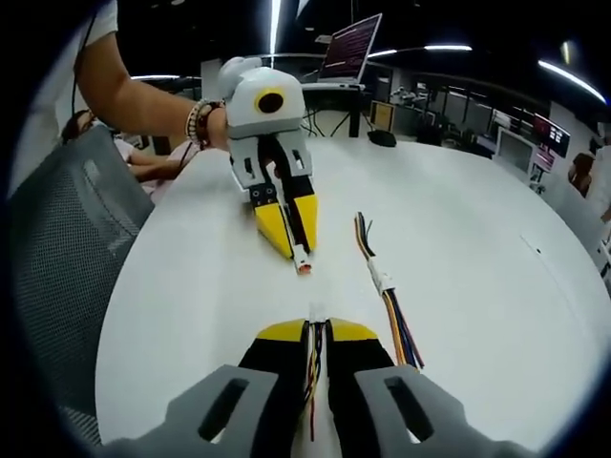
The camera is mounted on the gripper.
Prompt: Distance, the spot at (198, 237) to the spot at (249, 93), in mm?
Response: 151 mm

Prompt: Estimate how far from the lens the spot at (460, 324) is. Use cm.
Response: 11.8 cm

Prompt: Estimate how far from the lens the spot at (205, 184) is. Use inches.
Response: 11.2 in

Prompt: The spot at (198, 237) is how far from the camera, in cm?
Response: 19.1 cm

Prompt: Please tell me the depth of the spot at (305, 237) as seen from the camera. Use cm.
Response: 16.9 cm

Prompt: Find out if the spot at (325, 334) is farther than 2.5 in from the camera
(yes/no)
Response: Yes

